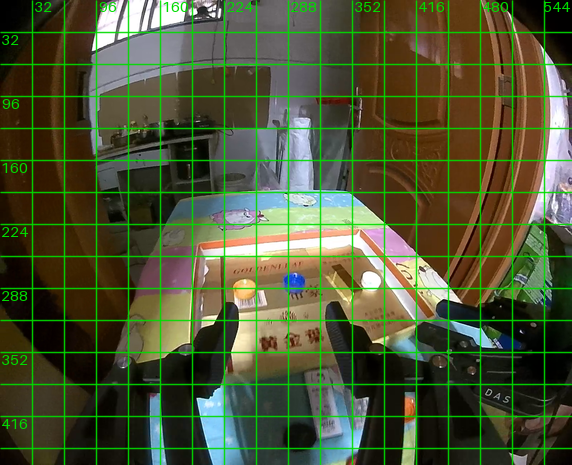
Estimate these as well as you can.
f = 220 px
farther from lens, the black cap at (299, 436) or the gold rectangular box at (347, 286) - the gold rectangular box
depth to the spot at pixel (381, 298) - 11.8 inches
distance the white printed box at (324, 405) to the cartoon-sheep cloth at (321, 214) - 17.2 inches
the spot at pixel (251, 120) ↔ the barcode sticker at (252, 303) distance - 80.6 inches
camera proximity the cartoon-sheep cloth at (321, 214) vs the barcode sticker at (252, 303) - the barcode sticker
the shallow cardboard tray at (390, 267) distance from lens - 12.8 inches
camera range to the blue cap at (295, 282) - 11.8 inches
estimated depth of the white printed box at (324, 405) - 6.7 inches
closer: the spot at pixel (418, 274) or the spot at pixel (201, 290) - the spot at pixel (201, 290)
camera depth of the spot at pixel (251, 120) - 72.1 inches
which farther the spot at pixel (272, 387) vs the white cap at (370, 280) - the white cap at (370, 280)
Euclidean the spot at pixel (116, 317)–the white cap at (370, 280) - 14.6 inches
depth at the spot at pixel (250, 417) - 6.5 inches
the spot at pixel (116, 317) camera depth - 8.9 inches
